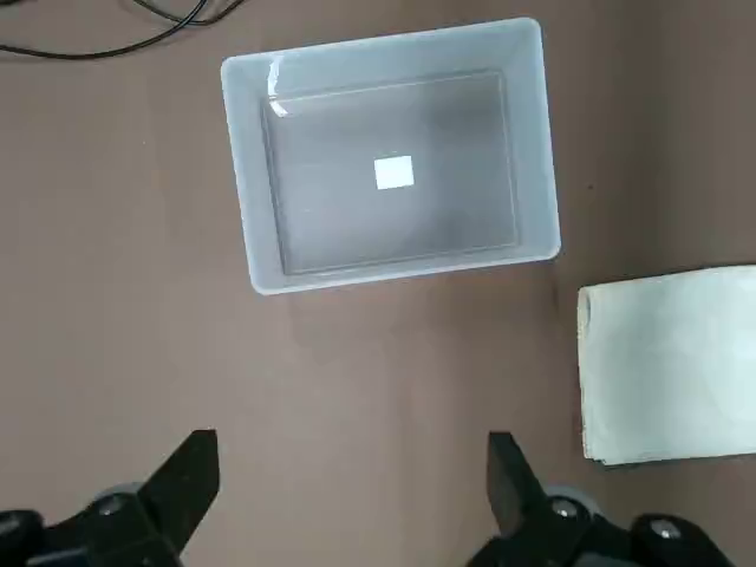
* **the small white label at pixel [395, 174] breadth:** 5 cm
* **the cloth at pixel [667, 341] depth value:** 56 cm
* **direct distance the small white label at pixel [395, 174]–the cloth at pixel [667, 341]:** 40 cm
